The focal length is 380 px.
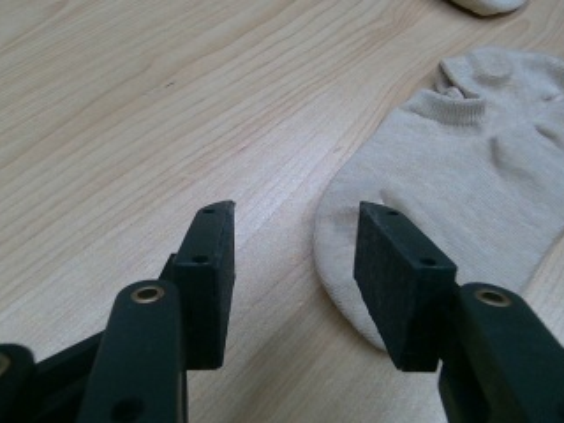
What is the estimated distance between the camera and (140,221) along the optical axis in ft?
0.515

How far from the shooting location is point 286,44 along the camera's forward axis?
0.223 m

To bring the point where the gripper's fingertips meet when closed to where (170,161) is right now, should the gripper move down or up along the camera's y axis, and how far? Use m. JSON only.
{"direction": "up", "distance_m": 0.031}

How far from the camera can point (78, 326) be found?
5.21 inches

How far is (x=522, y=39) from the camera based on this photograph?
0.232 m

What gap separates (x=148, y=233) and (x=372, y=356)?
0.318ft

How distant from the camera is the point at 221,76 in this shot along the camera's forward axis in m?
0.207

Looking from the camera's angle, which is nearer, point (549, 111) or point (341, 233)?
point (341, 233)

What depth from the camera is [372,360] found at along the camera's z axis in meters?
0.132

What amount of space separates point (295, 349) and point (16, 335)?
99mm

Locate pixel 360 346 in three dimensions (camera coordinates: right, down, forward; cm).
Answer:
(2.7, 4.7, 13.4)

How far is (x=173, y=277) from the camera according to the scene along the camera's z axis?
72 millimetres

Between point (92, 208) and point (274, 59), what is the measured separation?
128mm

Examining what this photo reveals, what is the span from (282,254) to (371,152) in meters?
0.066

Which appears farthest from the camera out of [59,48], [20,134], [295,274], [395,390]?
[59,48]

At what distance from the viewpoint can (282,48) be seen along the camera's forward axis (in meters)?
0.221

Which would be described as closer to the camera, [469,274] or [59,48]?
[469,274]

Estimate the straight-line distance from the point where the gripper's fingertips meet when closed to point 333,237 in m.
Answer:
0.043

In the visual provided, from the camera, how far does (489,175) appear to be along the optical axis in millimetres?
172

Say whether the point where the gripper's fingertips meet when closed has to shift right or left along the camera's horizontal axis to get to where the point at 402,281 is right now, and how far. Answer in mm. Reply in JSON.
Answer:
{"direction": "right", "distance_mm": 21}

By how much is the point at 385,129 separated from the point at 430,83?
0.049m

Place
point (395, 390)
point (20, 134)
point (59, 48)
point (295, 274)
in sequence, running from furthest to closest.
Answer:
point (59, 48) → point (20, 134) → point (295, 274) → point (395, 390)

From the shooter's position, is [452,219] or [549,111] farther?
[549,111]

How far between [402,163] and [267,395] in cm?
11.3

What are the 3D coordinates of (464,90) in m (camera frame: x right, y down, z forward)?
(0.086, -0.058, 0.187)

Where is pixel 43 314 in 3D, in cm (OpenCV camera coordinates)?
(-8.7, 3.8, 13.4)

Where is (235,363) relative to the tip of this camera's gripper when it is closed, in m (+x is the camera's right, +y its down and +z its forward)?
(-0.019, 0.044, 0.015)
